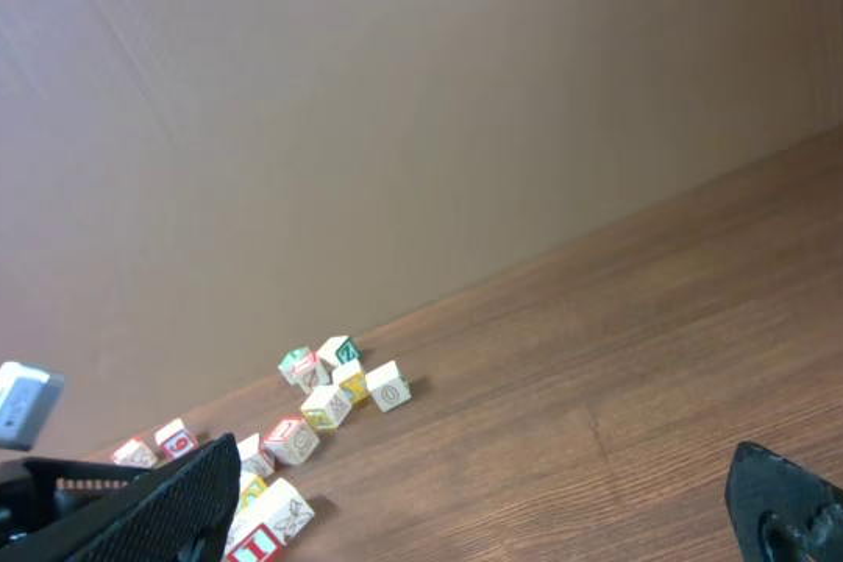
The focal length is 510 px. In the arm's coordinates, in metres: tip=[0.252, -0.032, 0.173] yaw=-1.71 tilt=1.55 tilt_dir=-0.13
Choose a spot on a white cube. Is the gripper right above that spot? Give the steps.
White cube: at (386, 381)
Going straight down, the gripper lands: below the picture
Offset right in the picture ~ -0.165 m
Offset up in the picture ~ 0.304 m
Picture right, in the arm's axes = (cos(yaw), sin(yaw)) = (cos(-1.71), sin(-1.71)) = (-0.139, -0.990)
Picture up, in the arm's axes = (-sin(yaw), cos(yaw)) = (0.990, -0.139)
Move = offset right * picture right + offset up * picture up = -0.165 * (-0.139, -0.990) + 0.304 * (0.990, -0.139) = (0.324, 0.121) m
Target = tip + move = (0.252, -0.032) + (0.324, 0.121) = (0.576, 0.089) m
Length of the move = sqrt(0.324**2 + 0.121**2) = 0.346 m
Lined up (within 0.02 m)? 0.346 >= 0.02, so no
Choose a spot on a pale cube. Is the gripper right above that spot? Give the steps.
Pale cube: at (292, 439)
Going straight down, the gripper lands: below the picture
Offset right in the picture ~ -0.254 m
Offset up in the picture ~ 0.270 m
Picture right, in the arm's axes = (cos(yaw), sin(yaw)) = (cos(-1.71), sin(-1.71)) = (-0.139, -0.990)
Picture up, in the arm's axes = (-sin(yaw), cos(yaw)) = (0.990, -0.139)
Move = offset right * picture right + offset up * picture up = -0.254 * (-0.139, -0.990) + 0.270 * (0.990, -0.139) = (0.303, 0.214) m
Target = tip + move = (0.252, -0.032) + (0.303, 0.214) = (0.555, 0.182) m
Length of the move = sqrt(0.303**2 + 0.214**2) = 0.371 m
Lined up (within 0.02 m)? 0.371 >= 0.02, so no
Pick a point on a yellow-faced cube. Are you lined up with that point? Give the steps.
Yellow-faced cube: at (348, 375)
Going straight down, the gripper lands: below the picture
Offset right in the picture ~ -0.213 m
Offset up in the picture ~ 0.336 m
Picture right, in the arm's axes = (cos(yaw), sin(yaw)) = (cos(-1.71), sin(-1.71)) = (-0.139, -0.990)
Picture up, in the arm's axes = (-sin(yaw), cos(yaw)) = (0.990, -0.139)
Move = offset right * picture right + offset up * picture up = -0.213 * (-0.139, -0.990) + 0.336 * (0.990, -0.139) = (0.362, 0.164) m
Target = tip + move = (0.252, -0.032) + (0.362, 0.164) = (0.614, 0.132) m
Length of the move = sqrt(0.362**2 + 0.164**2) = 0.397 m
Lined up (within 0.02 m)? 0.397 >= 0.02, so no
